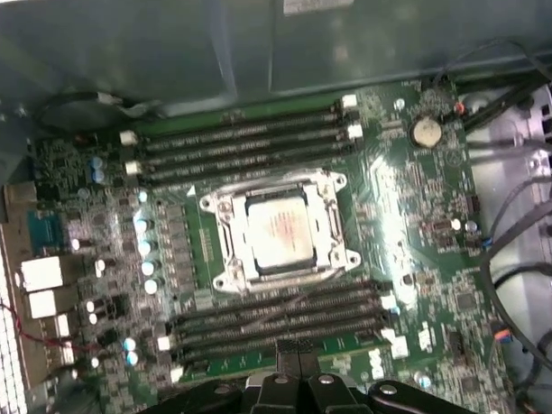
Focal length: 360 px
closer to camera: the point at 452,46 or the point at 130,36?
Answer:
point at 130,36
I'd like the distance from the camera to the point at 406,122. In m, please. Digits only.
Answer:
0.257
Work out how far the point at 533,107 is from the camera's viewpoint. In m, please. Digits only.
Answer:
0.271
